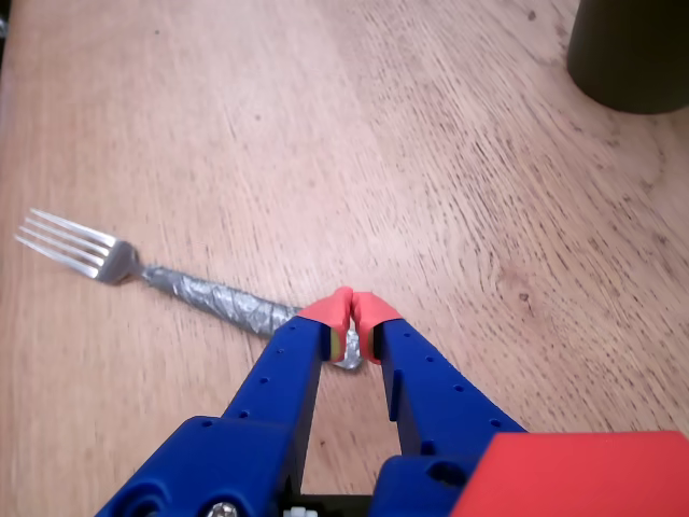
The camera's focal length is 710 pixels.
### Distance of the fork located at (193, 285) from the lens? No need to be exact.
0.25m from the camera.

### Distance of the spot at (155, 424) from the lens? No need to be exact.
0.23m from the camera.

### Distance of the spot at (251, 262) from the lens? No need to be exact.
0.26m from the camera.

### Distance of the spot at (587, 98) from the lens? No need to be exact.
0.29m from the camera.

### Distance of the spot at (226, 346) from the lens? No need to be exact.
0.25m from the camera.

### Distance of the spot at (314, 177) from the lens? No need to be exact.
0.29m from the camera.

